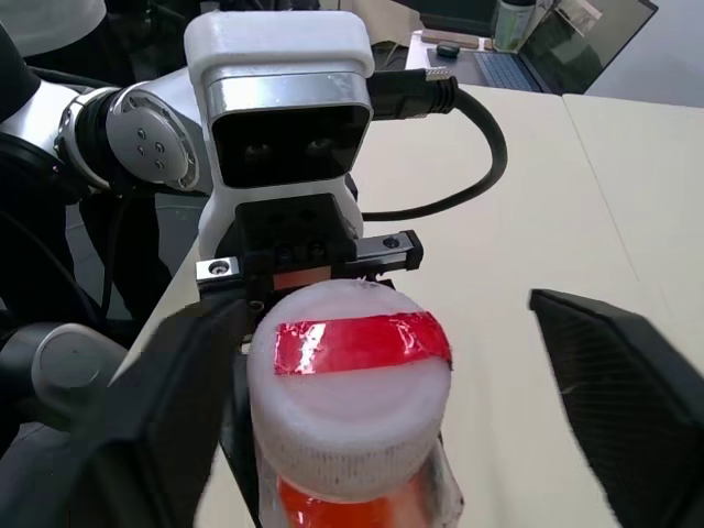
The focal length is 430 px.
How wide do my fingers need to spread to hold the red-and-white cap? A rough figure will do.
Answer: 4 cm.
Estimate the camera's range to the red-and-white cap. A rough figure will do.
Answer: 9 cm.
